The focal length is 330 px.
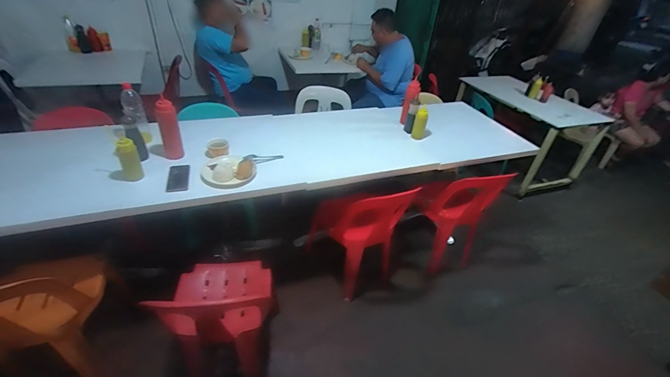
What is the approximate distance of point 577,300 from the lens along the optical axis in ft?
6.486

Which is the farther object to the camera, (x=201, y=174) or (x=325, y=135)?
(x=325, y=135)

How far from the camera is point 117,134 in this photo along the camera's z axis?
1.354 meters

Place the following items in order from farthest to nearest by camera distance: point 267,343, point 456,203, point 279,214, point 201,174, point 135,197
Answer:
point 279,214, point 456,203, point 267,343, point 201,174, point 135,197

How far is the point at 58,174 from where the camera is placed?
1246mm

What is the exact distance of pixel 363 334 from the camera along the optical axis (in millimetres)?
1628

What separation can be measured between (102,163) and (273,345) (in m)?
1.109

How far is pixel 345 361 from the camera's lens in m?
1.541

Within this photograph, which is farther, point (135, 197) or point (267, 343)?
point (267, 343)

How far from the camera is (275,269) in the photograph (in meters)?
1.898

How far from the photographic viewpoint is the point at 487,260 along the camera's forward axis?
2.104 meters

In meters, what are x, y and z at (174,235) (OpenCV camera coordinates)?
(-0.887, 0.261, 1.803)

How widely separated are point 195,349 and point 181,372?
0.097m

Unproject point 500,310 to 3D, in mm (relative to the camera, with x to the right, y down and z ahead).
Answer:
(885, 652, 1745)

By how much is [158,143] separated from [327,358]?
1.289 metres

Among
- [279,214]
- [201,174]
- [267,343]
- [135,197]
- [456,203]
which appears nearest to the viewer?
[135,197]

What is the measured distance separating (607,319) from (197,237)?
97.45 inches

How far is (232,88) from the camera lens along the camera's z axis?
262.0 centimetres

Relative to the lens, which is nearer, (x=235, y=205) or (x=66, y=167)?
(x=66, y=167)

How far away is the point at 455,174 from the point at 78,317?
6.983 feet

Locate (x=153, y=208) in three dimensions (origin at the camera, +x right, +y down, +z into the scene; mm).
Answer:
(-670, 75, 1202)

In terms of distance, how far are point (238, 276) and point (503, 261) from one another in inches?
65.72

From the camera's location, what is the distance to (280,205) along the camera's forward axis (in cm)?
191.2
